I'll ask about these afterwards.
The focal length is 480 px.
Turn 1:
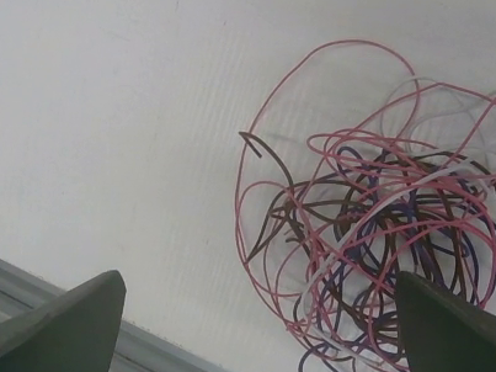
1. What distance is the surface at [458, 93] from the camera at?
23.3 cm
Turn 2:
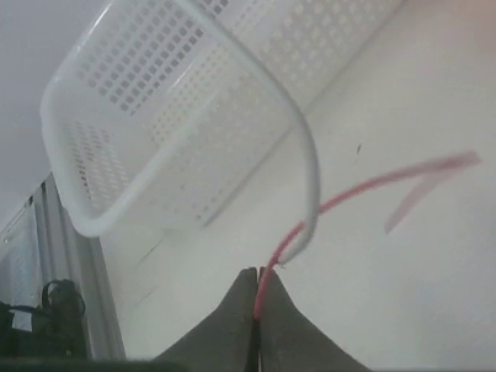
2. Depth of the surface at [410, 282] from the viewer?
28.6 cm
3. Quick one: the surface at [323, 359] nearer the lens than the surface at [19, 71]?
Yes
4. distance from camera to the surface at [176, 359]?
7.9 cm
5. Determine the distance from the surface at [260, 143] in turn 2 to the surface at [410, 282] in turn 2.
16.6 cm
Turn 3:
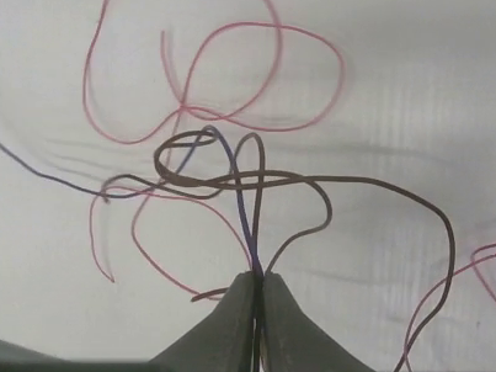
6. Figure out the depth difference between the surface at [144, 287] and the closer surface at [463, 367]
7.7 cm
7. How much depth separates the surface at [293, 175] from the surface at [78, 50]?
4.9 cm
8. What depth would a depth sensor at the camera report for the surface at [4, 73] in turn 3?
32.9 cm
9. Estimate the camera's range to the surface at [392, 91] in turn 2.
35.6 cm
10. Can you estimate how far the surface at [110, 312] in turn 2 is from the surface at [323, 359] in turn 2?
42.6 cm
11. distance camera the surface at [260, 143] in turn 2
39.1 cm
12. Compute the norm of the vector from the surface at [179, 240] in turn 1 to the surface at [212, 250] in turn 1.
2.3 cm
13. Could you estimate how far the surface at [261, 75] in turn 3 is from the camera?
25.2 cm
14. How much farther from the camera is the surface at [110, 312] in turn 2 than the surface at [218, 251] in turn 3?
19.1 cm
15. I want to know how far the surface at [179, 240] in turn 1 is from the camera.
29.9 cm
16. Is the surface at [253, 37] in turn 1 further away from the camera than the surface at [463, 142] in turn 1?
Yes
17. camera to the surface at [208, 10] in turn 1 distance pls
28.3 cm
